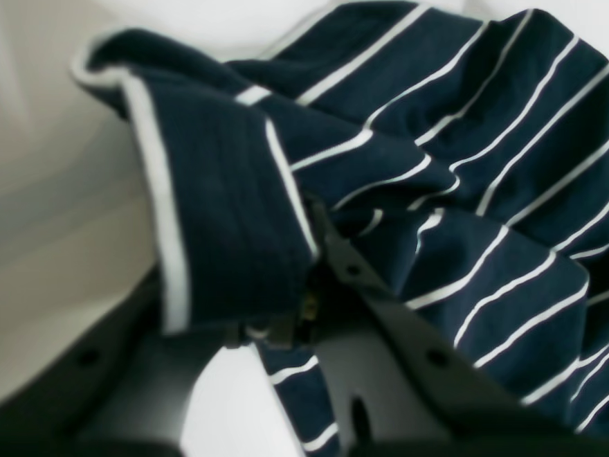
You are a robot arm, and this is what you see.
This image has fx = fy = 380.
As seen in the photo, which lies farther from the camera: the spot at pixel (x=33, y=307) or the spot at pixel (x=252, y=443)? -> The spot at pixel (x=252, y=443).
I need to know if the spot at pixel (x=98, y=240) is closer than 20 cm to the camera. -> Yes.
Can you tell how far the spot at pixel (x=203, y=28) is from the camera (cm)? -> Approx. 11.9 cm.
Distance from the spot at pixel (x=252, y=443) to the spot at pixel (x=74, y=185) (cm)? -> Approx. 9.3 cm.
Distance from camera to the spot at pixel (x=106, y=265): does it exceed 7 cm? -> Yes.
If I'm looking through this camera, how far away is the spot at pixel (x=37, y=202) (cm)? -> Approx. 8.7 cm.
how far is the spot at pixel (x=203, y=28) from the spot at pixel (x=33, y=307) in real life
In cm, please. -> Approx. 9.6 cm.
